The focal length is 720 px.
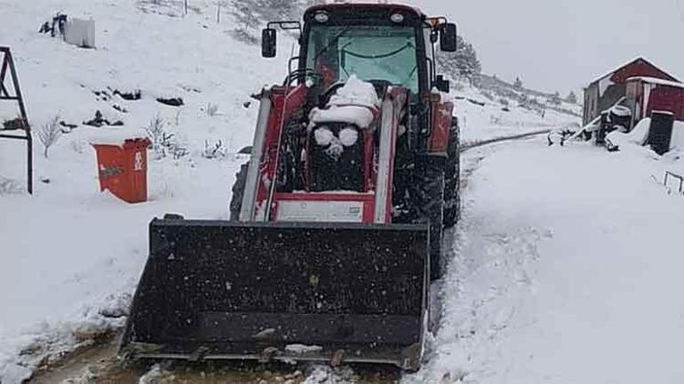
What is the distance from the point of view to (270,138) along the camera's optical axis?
5684 mm

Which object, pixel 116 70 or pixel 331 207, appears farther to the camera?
pixel 116 70

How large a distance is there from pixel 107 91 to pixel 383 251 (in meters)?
13.1

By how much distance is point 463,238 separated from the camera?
7.47 m

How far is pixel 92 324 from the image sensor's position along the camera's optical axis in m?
5.01

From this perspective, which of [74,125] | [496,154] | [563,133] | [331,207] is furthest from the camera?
[563,133]

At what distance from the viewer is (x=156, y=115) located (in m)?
16.2

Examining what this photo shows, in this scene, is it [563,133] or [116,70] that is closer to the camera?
[116,70]

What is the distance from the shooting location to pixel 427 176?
6074 mm

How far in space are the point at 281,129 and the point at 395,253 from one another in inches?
60.5

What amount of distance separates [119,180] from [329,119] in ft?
11.6

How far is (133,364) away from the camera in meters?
4.47

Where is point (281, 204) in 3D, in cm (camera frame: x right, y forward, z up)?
(-46, 550, -9)

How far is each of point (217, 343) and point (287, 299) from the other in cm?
54

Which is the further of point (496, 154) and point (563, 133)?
point (563, 133)

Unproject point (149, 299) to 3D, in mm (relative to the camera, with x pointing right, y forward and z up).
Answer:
(-1248, 4688, -695)

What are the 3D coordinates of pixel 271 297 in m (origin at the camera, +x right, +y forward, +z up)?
(-0.47, 4.81, -0.70)

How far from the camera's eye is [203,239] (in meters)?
4.88

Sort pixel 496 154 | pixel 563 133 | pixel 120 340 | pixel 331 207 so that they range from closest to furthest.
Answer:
pixel 120 340, pixel 331 207, pixel 496 154, pixel 563 133

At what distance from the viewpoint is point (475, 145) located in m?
21.8

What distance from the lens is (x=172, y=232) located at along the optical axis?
4.88m

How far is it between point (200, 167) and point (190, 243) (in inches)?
260

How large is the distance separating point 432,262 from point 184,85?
15.5 m
